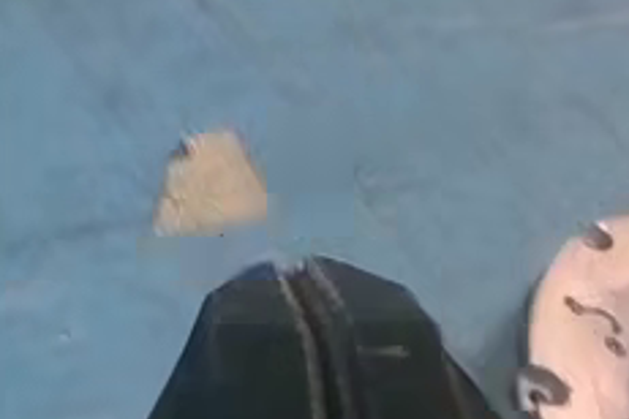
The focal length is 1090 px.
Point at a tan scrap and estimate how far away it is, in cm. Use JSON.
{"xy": [208, 186], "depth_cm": 21.8}
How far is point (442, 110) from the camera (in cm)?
25.5
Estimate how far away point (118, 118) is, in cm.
22.6
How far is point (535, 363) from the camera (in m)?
0.152
